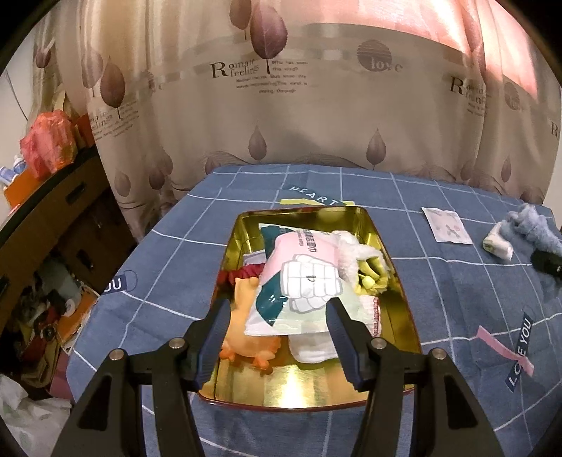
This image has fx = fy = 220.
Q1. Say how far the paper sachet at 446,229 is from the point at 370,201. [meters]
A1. About 0.152 m

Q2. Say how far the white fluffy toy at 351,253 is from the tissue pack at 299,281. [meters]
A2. About 0.069 m

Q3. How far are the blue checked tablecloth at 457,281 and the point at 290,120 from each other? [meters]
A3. About 0.445 m

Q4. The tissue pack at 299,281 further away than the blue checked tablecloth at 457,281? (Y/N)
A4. N

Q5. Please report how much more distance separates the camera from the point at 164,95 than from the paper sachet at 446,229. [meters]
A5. About 0.102 m

